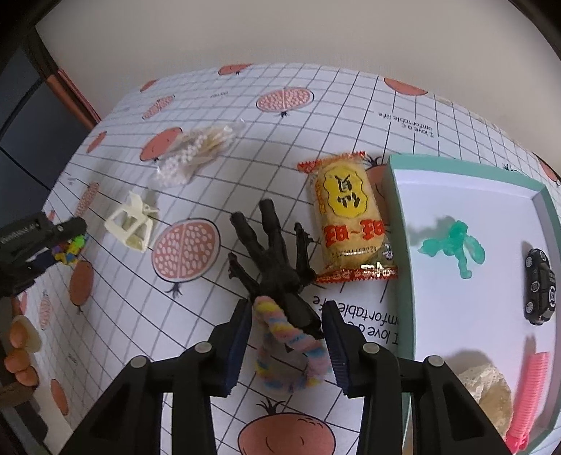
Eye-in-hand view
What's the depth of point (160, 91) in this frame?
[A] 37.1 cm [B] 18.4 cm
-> [A]
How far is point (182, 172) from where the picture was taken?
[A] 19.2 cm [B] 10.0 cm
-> [A]
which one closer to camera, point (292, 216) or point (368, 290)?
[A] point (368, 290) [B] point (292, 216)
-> [A]
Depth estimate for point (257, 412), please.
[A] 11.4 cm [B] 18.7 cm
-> [A]
